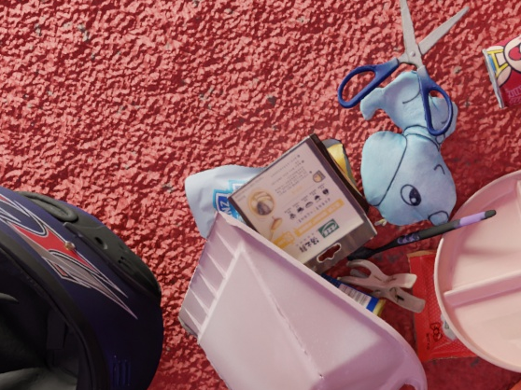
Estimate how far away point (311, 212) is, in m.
0.890
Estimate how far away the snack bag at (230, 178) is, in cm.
96.5
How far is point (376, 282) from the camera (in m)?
0.932
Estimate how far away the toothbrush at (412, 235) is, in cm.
93.4
